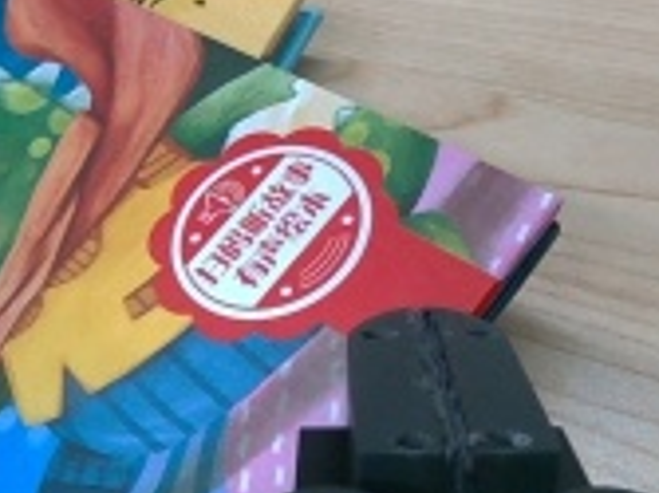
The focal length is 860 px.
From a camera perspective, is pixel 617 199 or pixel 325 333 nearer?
pixel 325 333

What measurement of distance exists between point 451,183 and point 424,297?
3.3cm

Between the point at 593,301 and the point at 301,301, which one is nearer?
the point at 301,301

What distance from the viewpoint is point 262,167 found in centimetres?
13.8

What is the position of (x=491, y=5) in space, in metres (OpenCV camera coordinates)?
(0.034, -0.050, 0.184)

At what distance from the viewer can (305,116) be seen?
0.142 metres

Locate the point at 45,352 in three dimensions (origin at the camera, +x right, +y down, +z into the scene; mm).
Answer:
(-42, 16, 127)

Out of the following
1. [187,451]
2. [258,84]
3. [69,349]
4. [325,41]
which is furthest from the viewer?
[325,41]

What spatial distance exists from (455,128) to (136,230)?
0.218 feet

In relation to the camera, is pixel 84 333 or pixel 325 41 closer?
pixel 84 333

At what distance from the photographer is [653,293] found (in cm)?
13.8

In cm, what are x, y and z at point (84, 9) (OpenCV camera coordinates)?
(-4.7, -4.5, 17.0)

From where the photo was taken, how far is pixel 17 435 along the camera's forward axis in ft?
0.394

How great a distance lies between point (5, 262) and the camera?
13.9 centimetres

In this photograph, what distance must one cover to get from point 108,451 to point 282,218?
0.043 m

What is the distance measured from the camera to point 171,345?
123 mm

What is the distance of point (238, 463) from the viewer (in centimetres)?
9.4

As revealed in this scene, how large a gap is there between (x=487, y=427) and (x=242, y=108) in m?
0.084

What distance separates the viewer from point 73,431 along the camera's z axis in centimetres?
11.8

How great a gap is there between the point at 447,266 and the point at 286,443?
30mm

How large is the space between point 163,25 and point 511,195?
75 millimetres

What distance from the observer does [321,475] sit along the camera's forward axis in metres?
0.083

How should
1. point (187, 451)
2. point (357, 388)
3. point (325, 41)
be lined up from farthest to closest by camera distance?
point (325, 41), point (187, 451), point (357, 388)
